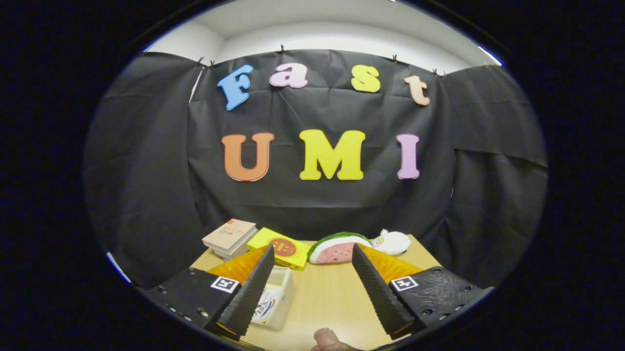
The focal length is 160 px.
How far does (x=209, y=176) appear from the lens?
2.720ft

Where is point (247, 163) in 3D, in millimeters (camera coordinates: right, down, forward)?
(-401, -104, 846)

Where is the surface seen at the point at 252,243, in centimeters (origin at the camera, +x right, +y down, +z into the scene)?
(-27.0, 30.9, 56.3)

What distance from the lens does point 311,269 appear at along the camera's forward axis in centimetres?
54.1

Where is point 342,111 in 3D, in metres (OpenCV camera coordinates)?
(0.143, -0.438, 0.801)

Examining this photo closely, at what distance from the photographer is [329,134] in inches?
32.65

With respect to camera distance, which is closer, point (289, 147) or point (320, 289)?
point (320, 289)

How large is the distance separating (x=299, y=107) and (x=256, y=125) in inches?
10.75

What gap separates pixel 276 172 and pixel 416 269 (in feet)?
2.768

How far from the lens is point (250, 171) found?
84.9cm

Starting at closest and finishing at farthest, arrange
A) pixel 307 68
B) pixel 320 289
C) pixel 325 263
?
pixel 320 289 → pixel 325 263 → pixel 307 68

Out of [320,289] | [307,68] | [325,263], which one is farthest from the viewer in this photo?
[307,68]

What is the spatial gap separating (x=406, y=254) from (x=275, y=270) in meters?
0.576

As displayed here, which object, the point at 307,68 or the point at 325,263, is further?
the point at 307,68

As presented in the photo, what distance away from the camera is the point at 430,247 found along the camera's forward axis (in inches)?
36.68

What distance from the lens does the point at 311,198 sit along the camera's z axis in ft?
2.848

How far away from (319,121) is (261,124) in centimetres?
32.7

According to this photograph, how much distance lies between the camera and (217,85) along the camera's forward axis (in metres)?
0.725

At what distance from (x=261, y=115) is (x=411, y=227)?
1271 mm

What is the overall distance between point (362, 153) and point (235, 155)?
0.740 metres

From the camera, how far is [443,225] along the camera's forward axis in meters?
0.853

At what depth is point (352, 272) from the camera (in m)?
0.514

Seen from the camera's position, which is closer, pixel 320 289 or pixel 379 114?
pixel 320 289
